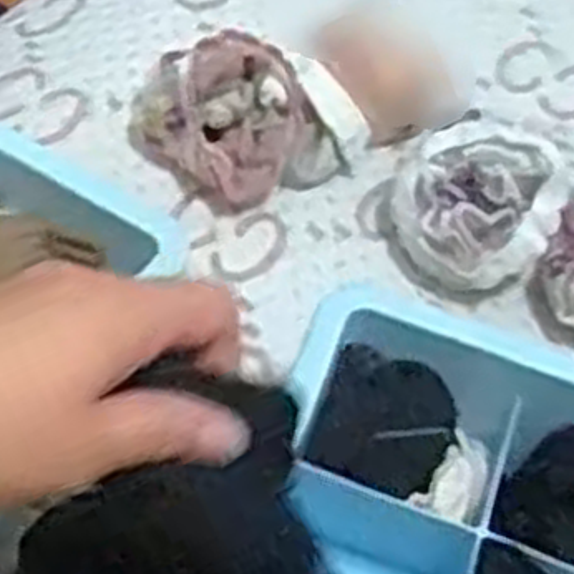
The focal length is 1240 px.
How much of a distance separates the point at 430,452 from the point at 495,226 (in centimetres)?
12.2

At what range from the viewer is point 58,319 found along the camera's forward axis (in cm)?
33.0

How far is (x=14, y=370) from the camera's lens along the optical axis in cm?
32.1

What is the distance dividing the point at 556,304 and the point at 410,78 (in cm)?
14.0

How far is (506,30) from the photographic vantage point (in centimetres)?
66.6

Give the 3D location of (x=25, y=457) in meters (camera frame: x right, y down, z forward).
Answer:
(-0.068, 0.044, 0.322)

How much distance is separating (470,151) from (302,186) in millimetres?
80

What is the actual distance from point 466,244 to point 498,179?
1.33 inches

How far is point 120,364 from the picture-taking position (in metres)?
0.34

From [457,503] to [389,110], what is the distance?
0.23m

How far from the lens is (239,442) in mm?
368

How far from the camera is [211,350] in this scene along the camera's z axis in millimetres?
375

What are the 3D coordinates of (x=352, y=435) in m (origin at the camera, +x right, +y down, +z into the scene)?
(0.025, 0.057, 0.482)

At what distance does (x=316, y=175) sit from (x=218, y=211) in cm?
4.9

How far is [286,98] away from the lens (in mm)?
579

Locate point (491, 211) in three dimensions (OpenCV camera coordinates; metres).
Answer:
(0.091, -0.034, 0.558)

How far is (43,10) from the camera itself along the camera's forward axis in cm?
65.2

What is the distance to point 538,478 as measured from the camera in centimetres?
49.1
